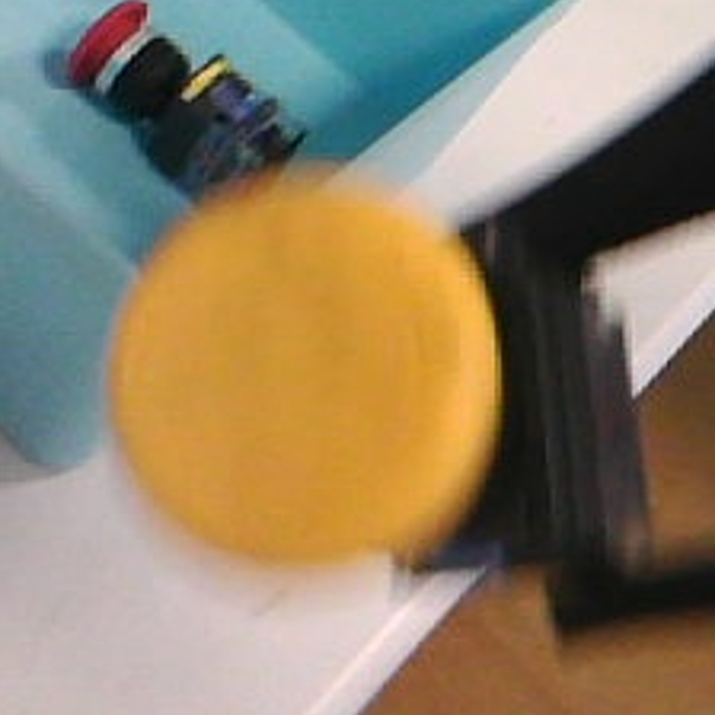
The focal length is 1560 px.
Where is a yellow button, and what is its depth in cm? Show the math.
Position in the image: (304, 359)
Opposite edges: (113, 367), (496, 367)
Apparent size = 496 - 113 = 383 px
Physical size ≈ 3.4 cm
Distance from the camera = focal length · physical size / apparent size = 1560 · 3.4 / 383 = 13.8 cm
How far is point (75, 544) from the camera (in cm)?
42.7
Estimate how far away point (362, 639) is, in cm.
44.7
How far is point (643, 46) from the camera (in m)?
0.714
